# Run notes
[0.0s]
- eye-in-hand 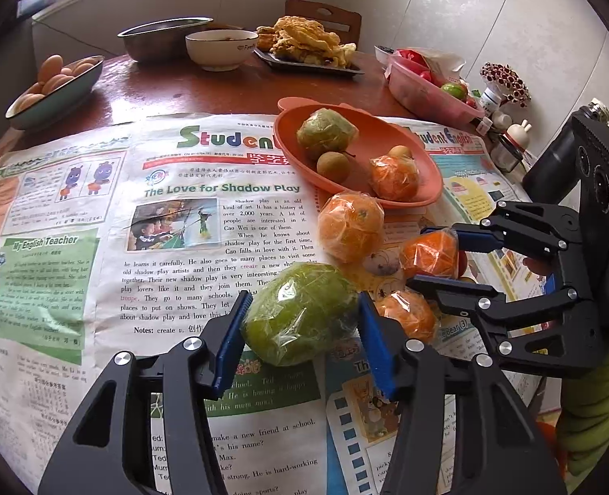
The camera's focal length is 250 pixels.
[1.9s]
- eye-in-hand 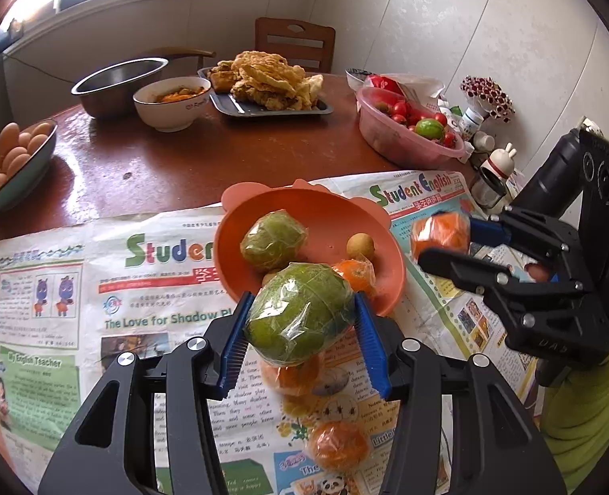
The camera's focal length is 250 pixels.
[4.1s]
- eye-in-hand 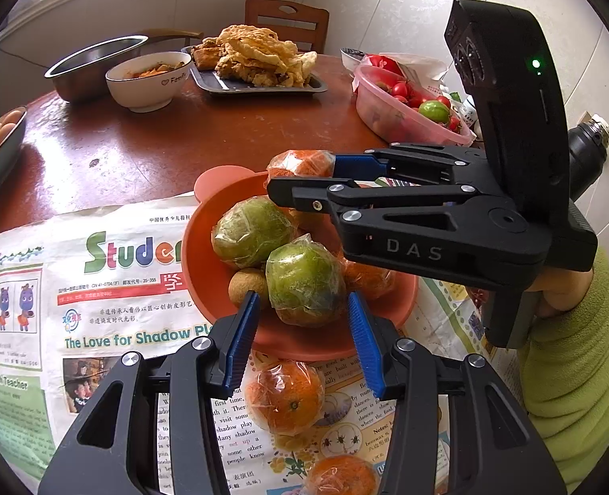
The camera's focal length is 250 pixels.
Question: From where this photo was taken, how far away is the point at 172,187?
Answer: About 18.0 cm

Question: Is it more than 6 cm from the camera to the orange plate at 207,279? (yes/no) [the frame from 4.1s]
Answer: Yes

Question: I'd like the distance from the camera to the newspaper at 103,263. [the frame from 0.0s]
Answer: About 11.3 cm

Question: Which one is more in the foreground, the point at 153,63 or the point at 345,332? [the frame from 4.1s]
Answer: The point at 345,332

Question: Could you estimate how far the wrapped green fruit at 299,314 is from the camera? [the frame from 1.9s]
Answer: About 8.9 cm

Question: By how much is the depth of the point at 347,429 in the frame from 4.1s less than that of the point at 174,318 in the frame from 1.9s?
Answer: 3.4 cm

